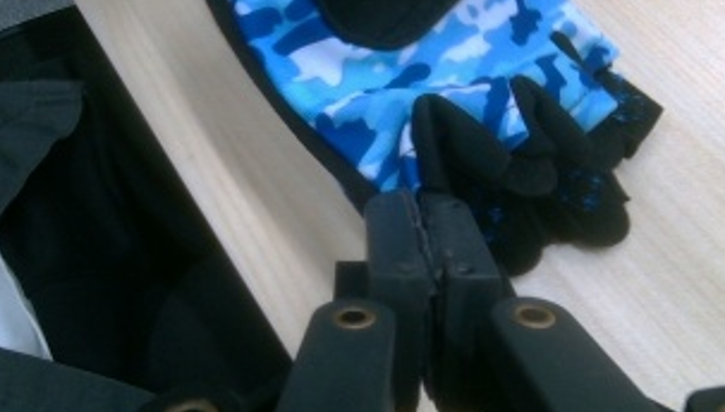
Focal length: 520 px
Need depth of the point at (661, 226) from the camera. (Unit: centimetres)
14.9cm
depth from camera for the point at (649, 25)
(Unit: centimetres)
17.3cm
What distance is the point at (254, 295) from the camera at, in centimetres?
14.8cm
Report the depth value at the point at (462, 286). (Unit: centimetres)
7.3cm
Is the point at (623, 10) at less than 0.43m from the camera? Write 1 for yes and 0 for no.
1
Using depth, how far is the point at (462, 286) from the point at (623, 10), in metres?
0.150m
